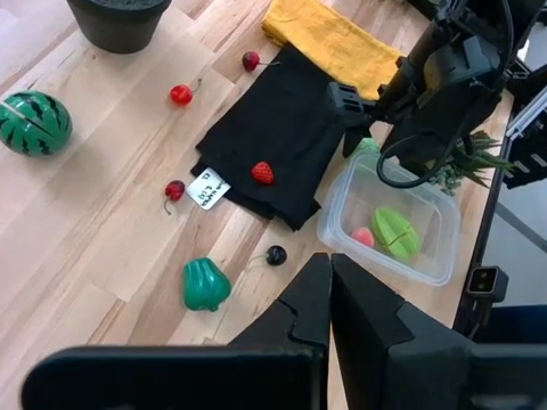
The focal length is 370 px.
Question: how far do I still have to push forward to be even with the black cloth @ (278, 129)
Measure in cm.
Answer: 40.5 cm

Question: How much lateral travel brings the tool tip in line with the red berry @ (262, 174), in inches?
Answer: 2.4 in to the left

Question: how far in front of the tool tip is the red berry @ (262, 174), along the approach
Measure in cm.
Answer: 34.6 cm

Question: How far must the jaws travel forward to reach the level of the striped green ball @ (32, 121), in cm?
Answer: 24.3 cm

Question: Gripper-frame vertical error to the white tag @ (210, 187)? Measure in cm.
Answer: 7.2 cm down

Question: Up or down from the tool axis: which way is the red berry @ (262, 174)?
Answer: down

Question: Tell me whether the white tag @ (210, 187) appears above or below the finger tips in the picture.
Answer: above

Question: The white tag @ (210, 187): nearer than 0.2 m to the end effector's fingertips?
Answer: no

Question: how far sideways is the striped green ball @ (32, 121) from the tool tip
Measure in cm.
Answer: 25.7 cm to the left

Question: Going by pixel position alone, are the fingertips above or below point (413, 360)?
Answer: above

